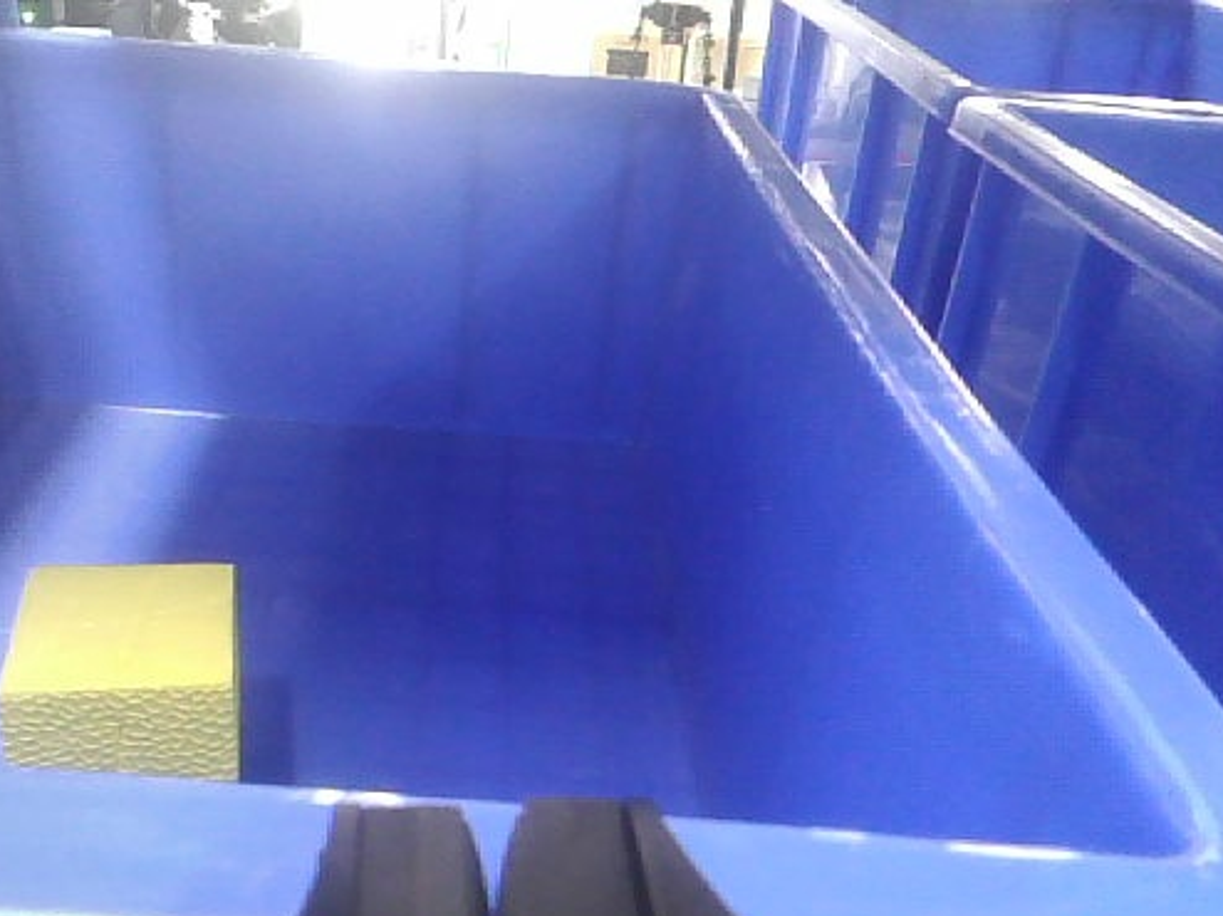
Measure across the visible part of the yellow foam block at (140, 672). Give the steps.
Actual span ≈ 5.8 cm
Edges: (3, 672), (238, 672)
Span in pixels = 238 − 3 = 235 px
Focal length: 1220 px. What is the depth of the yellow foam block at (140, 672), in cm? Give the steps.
Depth = focal length × actual span ÷ span in pixels = 1220 × 5.8 ÷ 235 = 30.1 cm
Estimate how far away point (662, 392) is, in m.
0.544
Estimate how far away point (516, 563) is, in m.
0.483
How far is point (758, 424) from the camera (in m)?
0.386
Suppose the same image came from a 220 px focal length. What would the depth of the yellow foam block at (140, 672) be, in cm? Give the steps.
Depth = focal length × actual span ÷ span in pixels = 220 × 5.8 ÷ 235 = 5.4 cm
